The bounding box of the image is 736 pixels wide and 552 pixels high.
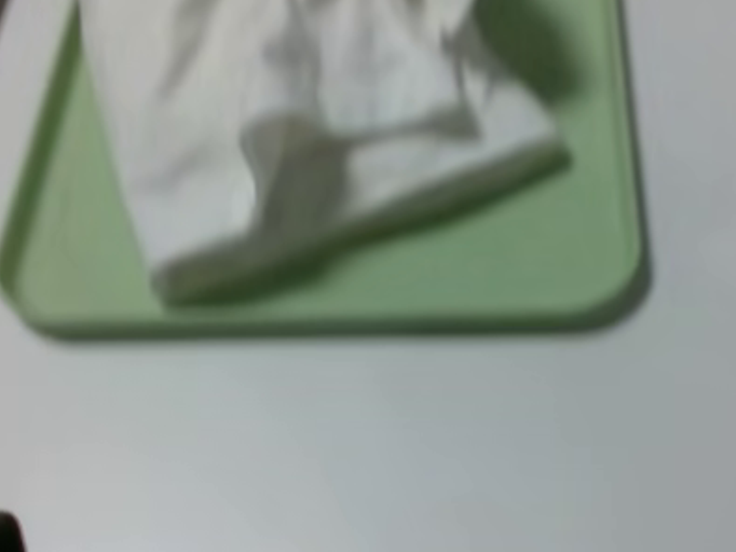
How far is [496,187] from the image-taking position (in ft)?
1.312

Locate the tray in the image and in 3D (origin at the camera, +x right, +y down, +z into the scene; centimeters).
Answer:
(587, 250), at (7.5, -0.9, 38.4)

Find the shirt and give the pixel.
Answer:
(297, 47)

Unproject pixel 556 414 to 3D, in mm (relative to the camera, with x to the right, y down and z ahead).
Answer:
(60, 44, 356)

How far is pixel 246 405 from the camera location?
14.65 inches

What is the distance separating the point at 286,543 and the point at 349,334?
0.077m

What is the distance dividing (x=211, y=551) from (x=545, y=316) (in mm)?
129

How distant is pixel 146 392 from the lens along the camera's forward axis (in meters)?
0.380

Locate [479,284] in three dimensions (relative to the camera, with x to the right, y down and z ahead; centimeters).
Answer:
(3.8, 0.3, 38.0)

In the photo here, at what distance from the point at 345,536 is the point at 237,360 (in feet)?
0.250

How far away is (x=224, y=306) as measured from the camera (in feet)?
1.268

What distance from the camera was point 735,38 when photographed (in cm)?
45.0

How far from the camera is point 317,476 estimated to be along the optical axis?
1.158 feet

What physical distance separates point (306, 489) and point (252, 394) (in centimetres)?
4.1

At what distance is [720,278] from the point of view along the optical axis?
1.244 ft

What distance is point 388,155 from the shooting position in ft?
1.255
